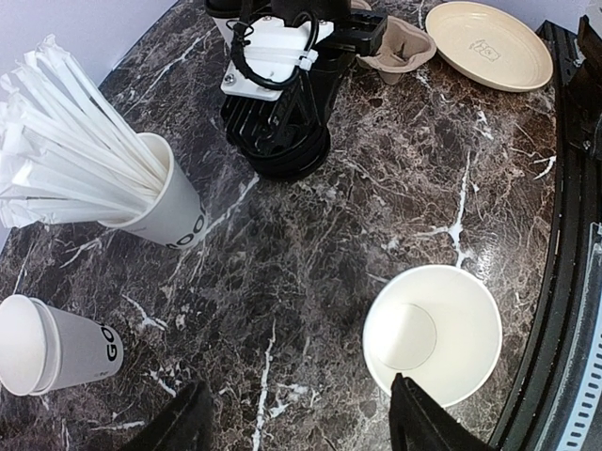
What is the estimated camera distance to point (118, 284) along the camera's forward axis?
0.33 metres

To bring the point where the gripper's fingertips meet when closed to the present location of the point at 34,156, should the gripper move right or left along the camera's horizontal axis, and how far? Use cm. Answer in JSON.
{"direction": "left", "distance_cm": 12.8}

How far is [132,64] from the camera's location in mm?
470

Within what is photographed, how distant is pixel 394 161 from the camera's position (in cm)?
33.0

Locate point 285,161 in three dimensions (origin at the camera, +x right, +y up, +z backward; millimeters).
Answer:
(-7, 60, -292)

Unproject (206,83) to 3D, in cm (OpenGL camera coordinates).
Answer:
(-12.2, 20.3, -41.4)

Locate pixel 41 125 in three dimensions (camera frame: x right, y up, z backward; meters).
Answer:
(-0.180, 0.073, -0.175)

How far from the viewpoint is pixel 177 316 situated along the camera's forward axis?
309 millimetres

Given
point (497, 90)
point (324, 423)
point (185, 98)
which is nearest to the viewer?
point (324, 423)

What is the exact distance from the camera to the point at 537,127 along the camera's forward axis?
317 mm

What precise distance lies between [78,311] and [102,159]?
8.52 inches

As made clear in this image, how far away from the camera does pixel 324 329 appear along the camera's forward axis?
0.28m

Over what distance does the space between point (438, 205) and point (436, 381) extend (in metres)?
0.18

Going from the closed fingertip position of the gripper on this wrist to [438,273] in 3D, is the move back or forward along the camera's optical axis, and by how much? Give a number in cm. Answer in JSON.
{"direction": "forward", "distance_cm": 9.4}

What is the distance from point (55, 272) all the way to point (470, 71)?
59.8 cm

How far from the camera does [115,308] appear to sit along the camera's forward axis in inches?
12.63

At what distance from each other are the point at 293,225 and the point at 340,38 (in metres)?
0.19

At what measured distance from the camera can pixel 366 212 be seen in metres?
0.32

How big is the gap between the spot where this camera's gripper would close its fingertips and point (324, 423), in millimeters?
205

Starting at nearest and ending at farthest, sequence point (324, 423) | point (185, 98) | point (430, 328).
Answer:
point (430, 328) < point (324, 423) < point (185, 98)

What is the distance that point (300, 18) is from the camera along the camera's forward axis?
0.18 metres

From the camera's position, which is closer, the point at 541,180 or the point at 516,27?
the point at 541,180

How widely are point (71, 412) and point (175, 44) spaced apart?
57.2 centimetres

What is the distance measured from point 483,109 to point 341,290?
0.936 feet

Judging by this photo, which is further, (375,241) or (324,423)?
(375,241)

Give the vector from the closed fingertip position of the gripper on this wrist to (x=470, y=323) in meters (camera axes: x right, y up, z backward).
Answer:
(0.114, -0.010, -0.092)

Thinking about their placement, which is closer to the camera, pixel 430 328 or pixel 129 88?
pixel 430 328
